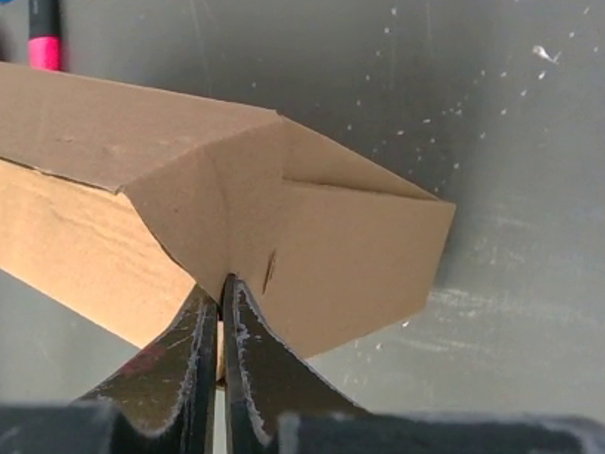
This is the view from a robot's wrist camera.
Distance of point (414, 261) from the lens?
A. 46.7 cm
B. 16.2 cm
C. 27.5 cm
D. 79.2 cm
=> C
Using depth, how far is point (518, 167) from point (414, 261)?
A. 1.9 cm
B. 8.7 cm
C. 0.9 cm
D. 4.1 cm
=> B
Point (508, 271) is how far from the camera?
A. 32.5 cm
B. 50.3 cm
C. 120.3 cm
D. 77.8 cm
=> A
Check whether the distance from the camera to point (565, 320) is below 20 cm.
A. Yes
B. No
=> B
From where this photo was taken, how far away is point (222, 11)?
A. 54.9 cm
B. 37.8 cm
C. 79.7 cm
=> B
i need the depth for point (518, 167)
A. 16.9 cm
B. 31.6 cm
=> B
